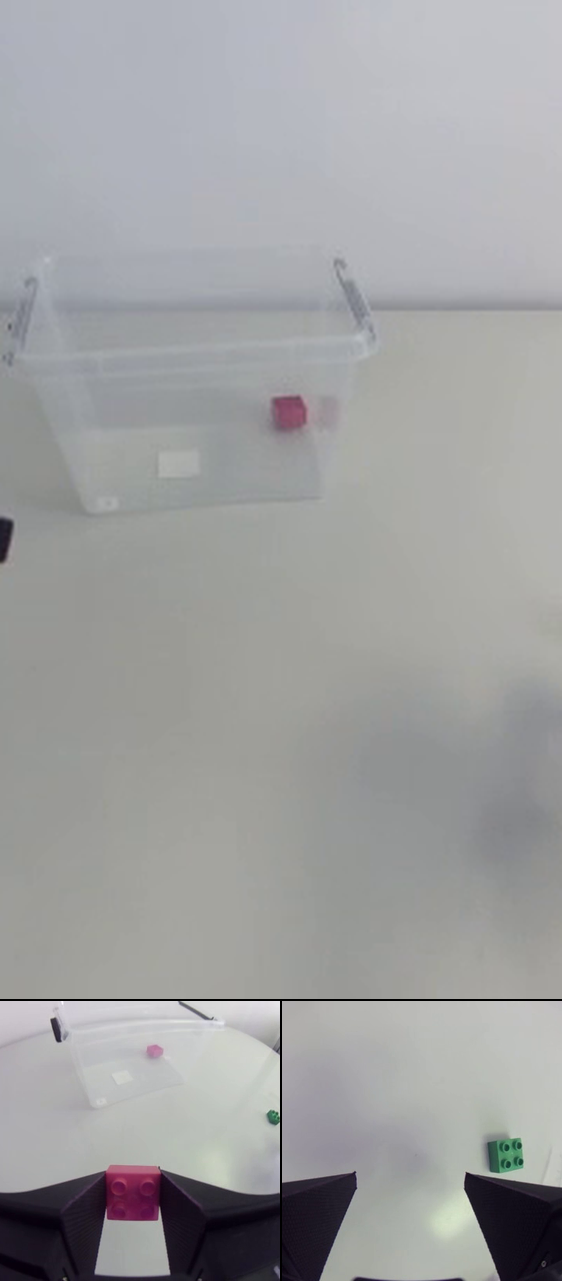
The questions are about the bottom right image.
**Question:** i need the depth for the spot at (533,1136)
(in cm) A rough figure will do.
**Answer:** 19 cm, roughly.

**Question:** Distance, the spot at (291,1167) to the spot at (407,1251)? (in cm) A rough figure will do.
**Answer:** Approximately 15 cm.

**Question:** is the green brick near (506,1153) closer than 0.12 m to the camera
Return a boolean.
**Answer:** False

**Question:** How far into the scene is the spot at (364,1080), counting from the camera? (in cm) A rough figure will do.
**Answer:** Around 17 cm.

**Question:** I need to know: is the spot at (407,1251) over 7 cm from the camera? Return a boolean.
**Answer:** True

